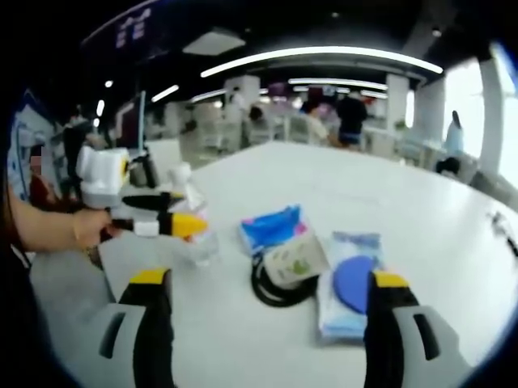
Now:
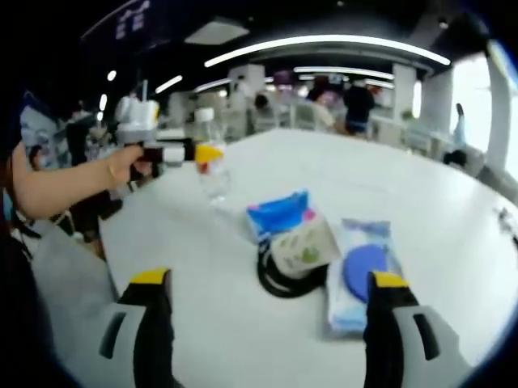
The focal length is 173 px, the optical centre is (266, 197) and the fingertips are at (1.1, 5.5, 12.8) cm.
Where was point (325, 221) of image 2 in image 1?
[314, 235]
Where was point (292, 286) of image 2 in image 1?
[285, 296]
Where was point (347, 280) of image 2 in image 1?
[337, 289]
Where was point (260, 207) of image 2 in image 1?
[254, 221]
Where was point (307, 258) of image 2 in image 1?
[298, 270]
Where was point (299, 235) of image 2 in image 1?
[289, 249]
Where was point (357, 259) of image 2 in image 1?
[347, 270]
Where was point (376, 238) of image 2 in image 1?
[366, 250]
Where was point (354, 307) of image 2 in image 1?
[345, 315]
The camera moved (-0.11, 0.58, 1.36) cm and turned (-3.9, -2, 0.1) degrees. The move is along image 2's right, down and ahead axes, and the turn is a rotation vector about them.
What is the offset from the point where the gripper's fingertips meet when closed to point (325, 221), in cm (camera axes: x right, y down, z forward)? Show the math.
Match in image 1: (314, 235)
Lens distortion: small
Corrected for the turn = (314, 235) rotated by (3.9, 2, -0.1) degrees = (320, 223)
Parallax in x = 320 - 325 = -5 px, too small to triangulate
Depth by eye ~ 19.3 cm
Right of the camera ~ 6.9 cm
Down from the camera ~ 2.8 cm
From the fingertips = (right, down, depth) - fingertips = (6.9, 2.8, 19.3) - (1.1, 5.5, 12.8) = (5.8, -2.7, 6.5) cm
Between the fingers? no
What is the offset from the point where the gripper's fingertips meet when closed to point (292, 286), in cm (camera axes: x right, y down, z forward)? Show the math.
Match in image 1: (285, 296)
Lens distortion: too large to triangulate
Depth by eye ~ 20.8 cm
Right of the camera ~ 3.5 cm
Down from the camera ~ 12.1 cm
From the fingertips = (right, down, depth) - fingertips = (3.5, 12.1, 20.8) - (1.1, 5.5, 12.8) = (2.4, 6.6, 8.0) cm
Between the fingers? no
